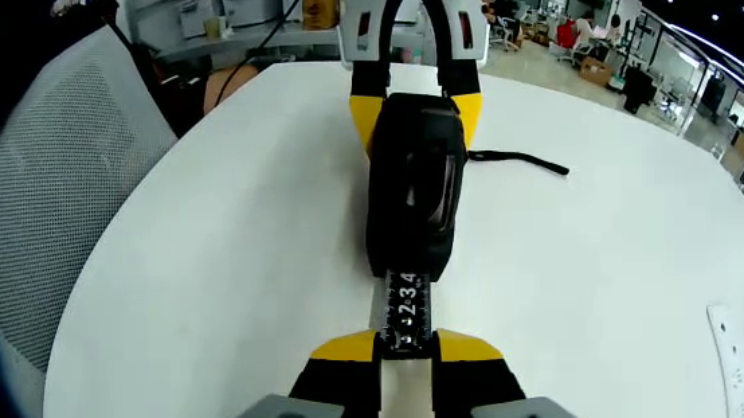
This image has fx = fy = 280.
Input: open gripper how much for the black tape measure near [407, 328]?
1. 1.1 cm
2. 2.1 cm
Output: 2
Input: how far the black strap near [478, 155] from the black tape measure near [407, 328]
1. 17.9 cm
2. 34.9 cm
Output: 1
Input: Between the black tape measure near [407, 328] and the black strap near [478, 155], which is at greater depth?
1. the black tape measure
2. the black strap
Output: 2
